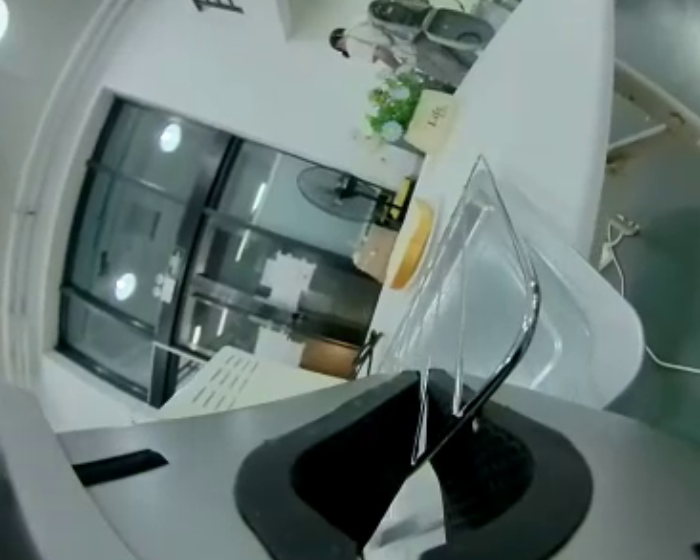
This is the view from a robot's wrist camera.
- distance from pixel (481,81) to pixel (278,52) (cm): 326
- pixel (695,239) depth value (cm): 41
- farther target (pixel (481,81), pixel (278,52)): pixel (278,52)
